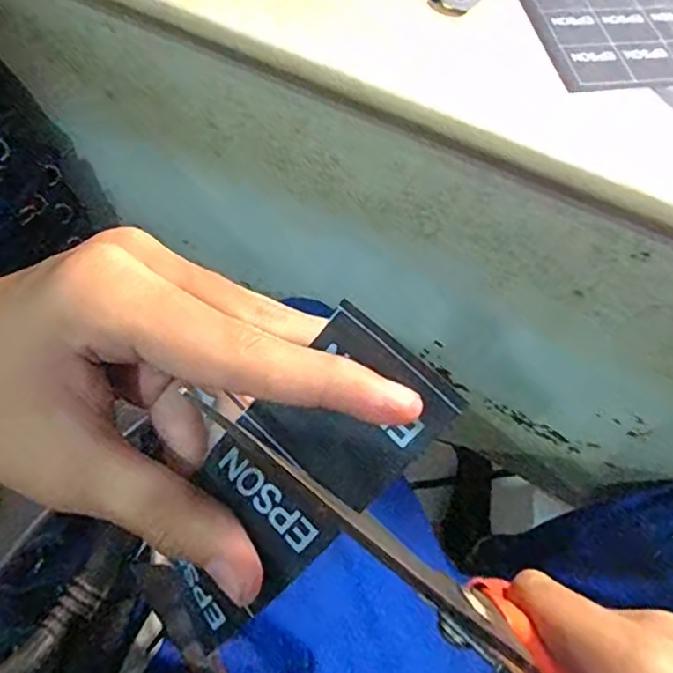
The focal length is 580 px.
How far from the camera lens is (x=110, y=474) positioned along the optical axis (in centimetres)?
15.6

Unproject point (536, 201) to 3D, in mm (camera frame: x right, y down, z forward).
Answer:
(141, -96, 403)

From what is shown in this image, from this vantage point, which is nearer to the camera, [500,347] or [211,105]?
[211,105]

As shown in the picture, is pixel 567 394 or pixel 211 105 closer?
pixel 211 105

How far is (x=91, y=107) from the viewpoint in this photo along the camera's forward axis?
1.967ft

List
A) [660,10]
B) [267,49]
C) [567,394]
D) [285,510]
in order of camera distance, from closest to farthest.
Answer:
[285,510] < [267,49] < [660,10] < [567,394]

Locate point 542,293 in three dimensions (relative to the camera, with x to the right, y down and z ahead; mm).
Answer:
(176, -38, 498)

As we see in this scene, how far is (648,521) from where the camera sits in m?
0.63

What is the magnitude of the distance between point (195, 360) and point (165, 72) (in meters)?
0.43

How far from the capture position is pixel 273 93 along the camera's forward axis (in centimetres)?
43.9

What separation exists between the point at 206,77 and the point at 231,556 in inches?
16.34

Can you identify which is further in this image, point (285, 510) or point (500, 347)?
point (500, 347)

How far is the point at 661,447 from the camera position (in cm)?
60.8

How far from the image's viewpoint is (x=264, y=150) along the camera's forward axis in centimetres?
52.2

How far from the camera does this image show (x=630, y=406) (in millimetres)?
588

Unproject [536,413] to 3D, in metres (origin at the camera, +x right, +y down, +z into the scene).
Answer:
(0.233, 0.087, 0.694)

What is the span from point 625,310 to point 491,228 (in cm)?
12.5

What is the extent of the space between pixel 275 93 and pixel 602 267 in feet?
0.92

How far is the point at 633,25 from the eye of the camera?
0.40m

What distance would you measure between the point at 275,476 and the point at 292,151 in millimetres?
394

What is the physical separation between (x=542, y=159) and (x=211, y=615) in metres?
0.38

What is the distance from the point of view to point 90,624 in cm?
52.3

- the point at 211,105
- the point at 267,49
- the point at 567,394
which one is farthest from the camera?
the point at 567,394
